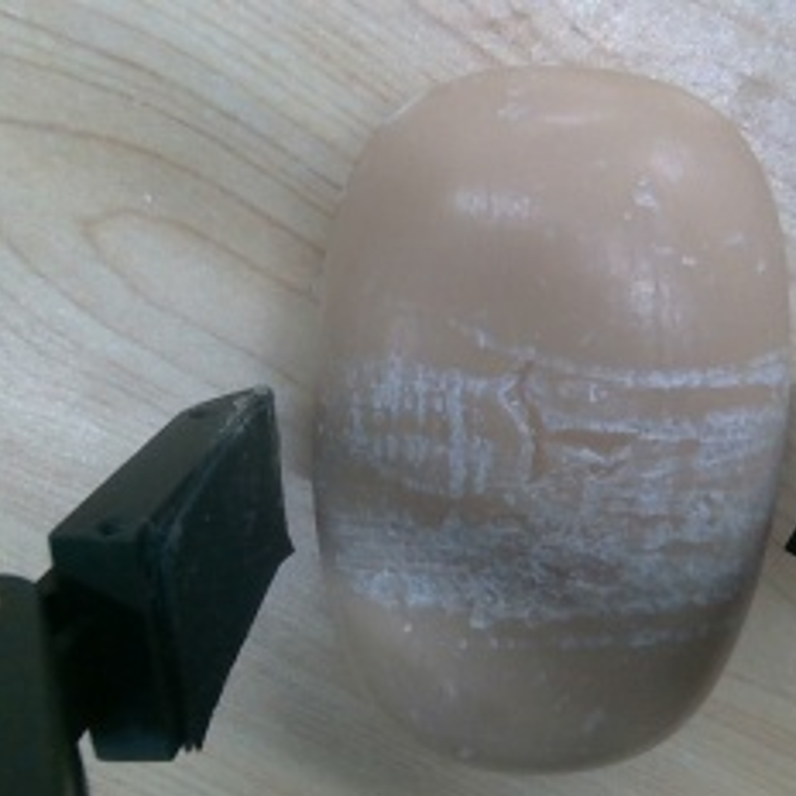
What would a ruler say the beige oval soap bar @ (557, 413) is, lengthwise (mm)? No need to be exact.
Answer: About 76 mm.
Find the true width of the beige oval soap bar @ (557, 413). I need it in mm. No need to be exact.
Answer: About 49 mm.
